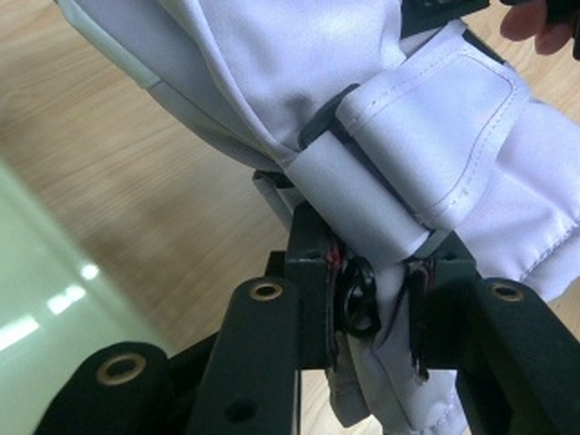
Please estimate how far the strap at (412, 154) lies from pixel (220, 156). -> 21.6 cm
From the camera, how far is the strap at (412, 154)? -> 7.3 cm
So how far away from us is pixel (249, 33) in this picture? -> 8.1 cm
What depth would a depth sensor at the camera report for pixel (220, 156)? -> 27.5 cm
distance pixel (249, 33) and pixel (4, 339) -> 20.9 cm
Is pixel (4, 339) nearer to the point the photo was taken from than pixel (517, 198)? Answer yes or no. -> no
